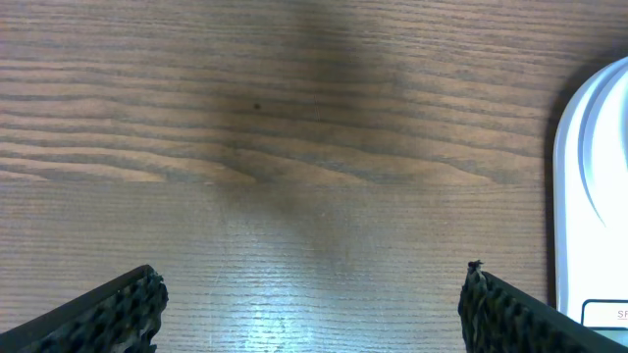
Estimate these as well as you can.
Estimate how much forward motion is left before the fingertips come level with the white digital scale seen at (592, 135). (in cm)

Roughly 11.4 cm.

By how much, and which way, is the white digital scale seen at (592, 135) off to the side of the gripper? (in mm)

170 mm right to line up with the white digital scale seen at (592, 135).

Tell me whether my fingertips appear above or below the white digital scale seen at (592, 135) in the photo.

The fingertips appear below the white digital scale seen at (592, 135) in the photo.

